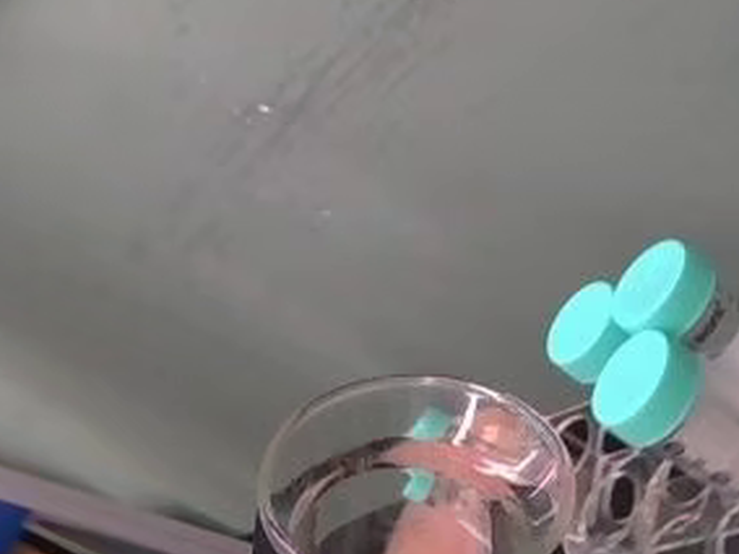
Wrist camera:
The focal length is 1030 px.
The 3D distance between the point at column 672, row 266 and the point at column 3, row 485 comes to 499 millimeters.
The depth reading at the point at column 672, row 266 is 328 millimeters.
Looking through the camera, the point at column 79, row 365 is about 1506 millimeters away.
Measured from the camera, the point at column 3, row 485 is 673 millimeters away.
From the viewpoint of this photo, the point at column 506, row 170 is 855 millimeters away.
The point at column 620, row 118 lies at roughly 766 millimeters from the camera.
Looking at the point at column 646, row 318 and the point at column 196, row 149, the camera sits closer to the point at column 646, row 318.
